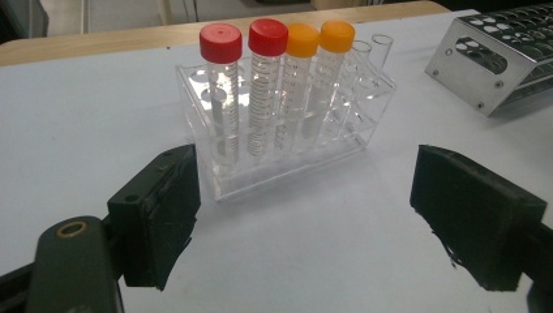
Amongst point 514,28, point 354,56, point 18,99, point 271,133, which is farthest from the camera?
point 514,28

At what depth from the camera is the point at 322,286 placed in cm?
18.8

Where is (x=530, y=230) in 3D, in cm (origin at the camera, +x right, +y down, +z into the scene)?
(5.7, 1.7, 6.4)

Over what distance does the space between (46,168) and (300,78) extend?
21.3 cm

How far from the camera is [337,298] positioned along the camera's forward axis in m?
0.184

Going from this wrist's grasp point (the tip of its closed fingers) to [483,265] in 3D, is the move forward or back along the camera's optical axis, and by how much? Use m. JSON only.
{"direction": "back", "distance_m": 0.041}

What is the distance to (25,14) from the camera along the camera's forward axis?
127.3 cm

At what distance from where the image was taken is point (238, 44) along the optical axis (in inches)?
5.45

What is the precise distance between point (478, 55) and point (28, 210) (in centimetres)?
46.2

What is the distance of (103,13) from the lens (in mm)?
1871

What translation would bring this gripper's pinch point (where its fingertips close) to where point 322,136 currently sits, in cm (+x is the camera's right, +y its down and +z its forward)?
(3.0, -1.9, 13.1)

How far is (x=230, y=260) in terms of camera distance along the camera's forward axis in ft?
0.633

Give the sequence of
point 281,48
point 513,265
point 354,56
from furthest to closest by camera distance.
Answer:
point 354,56
point 281,48
point 513,265

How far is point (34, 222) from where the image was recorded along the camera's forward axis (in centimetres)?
19.6

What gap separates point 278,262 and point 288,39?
0.143 m

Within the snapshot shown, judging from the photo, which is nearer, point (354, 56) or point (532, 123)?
point (354, 56)

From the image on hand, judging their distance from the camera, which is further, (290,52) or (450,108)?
(450,108)

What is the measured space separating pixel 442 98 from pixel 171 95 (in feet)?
1.058

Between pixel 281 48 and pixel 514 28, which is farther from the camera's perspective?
pixel 514 28

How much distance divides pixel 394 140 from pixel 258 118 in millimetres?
169

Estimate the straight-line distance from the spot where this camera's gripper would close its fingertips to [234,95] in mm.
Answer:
71

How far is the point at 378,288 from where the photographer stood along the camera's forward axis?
19.0 centimetres

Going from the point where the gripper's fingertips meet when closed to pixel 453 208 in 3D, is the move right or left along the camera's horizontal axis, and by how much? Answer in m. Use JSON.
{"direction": "right", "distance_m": 0.041}

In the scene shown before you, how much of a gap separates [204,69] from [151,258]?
175 millimetres

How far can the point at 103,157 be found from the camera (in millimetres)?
238

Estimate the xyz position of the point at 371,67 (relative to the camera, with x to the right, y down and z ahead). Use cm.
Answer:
(7.6, -7.2, 22.8)

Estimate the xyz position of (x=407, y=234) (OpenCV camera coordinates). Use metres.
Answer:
(0.102, 0.060, 0.220)
